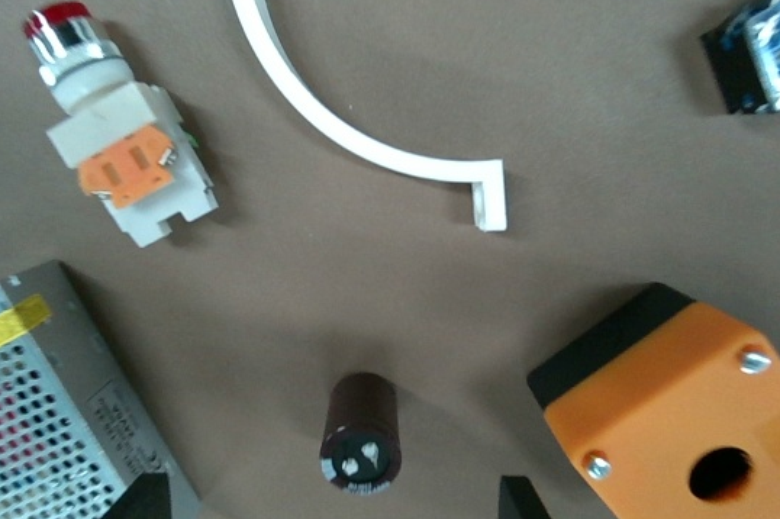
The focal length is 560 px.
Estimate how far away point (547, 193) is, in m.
0.22
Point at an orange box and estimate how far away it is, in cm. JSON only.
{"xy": [693, 448], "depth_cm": 18.2}
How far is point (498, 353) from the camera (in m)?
0.24
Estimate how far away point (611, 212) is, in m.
0.22
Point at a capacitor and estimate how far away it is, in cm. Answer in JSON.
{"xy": [361, 434], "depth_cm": 19.9}
